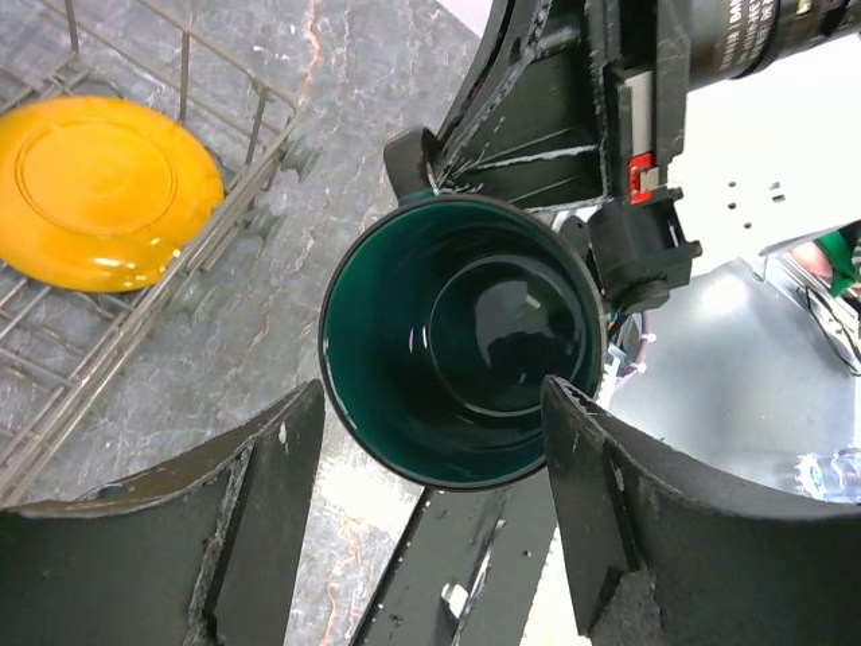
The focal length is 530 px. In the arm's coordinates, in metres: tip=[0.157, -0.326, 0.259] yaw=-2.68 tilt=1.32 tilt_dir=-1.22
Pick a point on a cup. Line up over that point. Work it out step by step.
Cup: at (459, 302)
Spot straight below the gripper: (389, 418)
Error right in the picture ≈ 0.026 m
Error up in the picture ≈ 0.047 m
Picture right, in the arm's axes = (cos(yaw), sin(yaw)) = (cos(-2.68), sin(-2.68)) = (-0.895, -0.445)
Picture up, in the arm's axes = (-sin(yaw), cos(yaw)) = (0.445, -0.895)
Move = error right × picture right + error up × picture up = 0.026 × (-0.895, -0.445) + 0.047 × (0.445, -0.895) = (-0.002, -0.054) m
Goal = tip + move = (0.157, -0.326) + (-0.002, -0.054) = (0.155, -0.380) m
Distance to move = √((-0.002)² + (-0.054)²) = 0.054 m
Lined up before moving (within 0.02 m)? 0.054 ≥ 0.02, so no
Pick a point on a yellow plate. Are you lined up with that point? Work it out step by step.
Yellow plate: at (109, 185)
Spot straight below the gripper: (389, 418)
Error right in the picture ≈ -0.139 m
Error up in the picture ≈ 0.179 m
Picture right, in the arm's axes = (cos(yaw), sin(yaw)) = (cos(-2.68), sin(-2.68)) = (-0.895, -0.445)
Picture up, in the arm's axes = (-sin(yaw), cos(yaw)) = (0.445, -0.895)
Move = error right × picture right + error up × picture up = -0.139 × (-0.895, -0.445) + 0.179 × (0.445, -0.895) = (0.204, -0.098) m
Goal = tip + move = (0.157, -0.326) + (0.204, -0.098) = (0.361, -0.424) m
Distance to move = √(0.204² + (-0.098)²) = 0.226 m
Lined up (within 0.02 m)? 0.226 ≥ 0.02, so no
